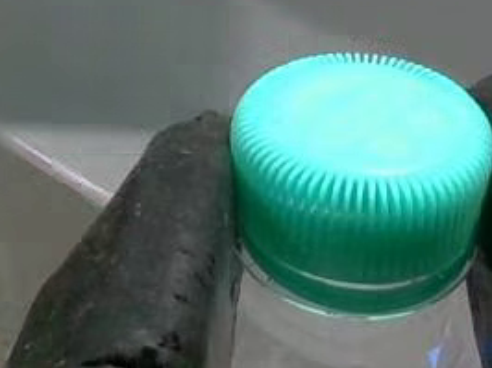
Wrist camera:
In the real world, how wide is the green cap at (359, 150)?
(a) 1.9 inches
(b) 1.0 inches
b

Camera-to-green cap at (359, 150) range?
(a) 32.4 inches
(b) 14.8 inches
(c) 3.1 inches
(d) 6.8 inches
c

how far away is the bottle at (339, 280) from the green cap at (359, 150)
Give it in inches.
0.5 inches

